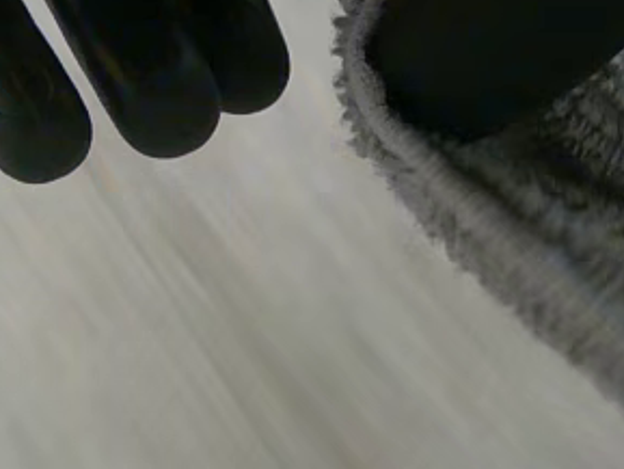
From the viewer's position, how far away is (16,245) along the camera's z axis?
56.6 cm

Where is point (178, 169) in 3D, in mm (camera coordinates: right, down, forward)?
(-97, -47, 605)

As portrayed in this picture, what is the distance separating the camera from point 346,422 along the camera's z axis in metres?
0.55

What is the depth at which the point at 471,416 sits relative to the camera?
56.0cm

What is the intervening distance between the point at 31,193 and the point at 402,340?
10.79 inches

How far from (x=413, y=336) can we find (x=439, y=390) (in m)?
0.04

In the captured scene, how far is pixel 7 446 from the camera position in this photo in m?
0.52

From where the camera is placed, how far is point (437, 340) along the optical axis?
0.58m

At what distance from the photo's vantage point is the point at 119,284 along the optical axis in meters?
0.56

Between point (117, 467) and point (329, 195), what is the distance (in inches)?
9.13

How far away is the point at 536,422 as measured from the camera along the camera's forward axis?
56.3cm

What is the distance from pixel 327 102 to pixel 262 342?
193 mm

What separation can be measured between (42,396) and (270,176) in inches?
8.49

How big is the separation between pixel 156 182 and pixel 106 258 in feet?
0.22

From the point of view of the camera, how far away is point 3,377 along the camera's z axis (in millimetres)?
530

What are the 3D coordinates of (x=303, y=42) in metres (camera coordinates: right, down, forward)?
(-0.007, -0.153, 0.663)

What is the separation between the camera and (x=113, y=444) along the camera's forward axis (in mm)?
523

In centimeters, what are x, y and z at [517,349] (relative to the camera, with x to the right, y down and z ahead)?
(13.6, 7.5, 58.2)
